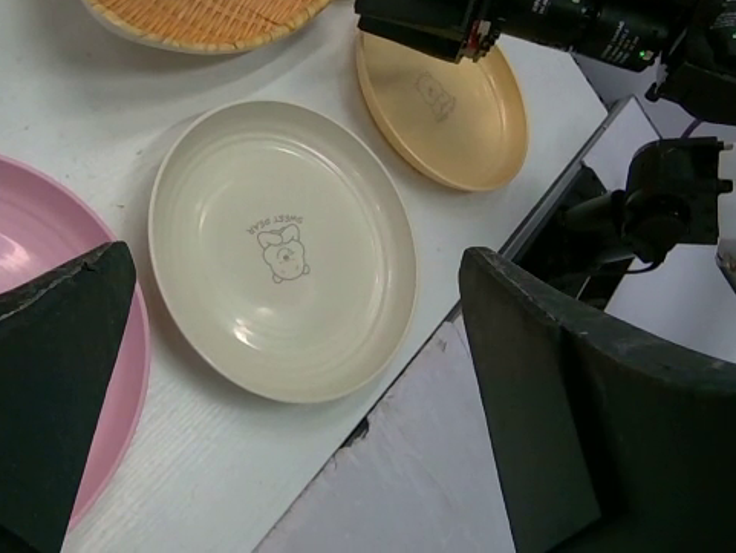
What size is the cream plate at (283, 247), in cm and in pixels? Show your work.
Real span ≈ 19.4 cm
Opposite edges: (226, 108), (341, 395)
Span in pixels = sqrt((341 - 226)^2 + (395 - 108)^2) = 309 px
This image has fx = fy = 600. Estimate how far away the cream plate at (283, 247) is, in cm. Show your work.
Depth = focal length * real span / span in pixels = 600 * 19.4 / 309 = 37.7 cm
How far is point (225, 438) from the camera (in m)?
0.34
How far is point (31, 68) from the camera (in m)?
0.35
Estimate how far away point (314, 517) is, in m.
0.36
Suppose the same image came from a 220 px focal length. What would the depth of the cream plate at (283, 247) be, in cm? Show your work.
Depth = focal length * real span / span in pixels = 220 * 19.4 / 309 = 13.8 cm
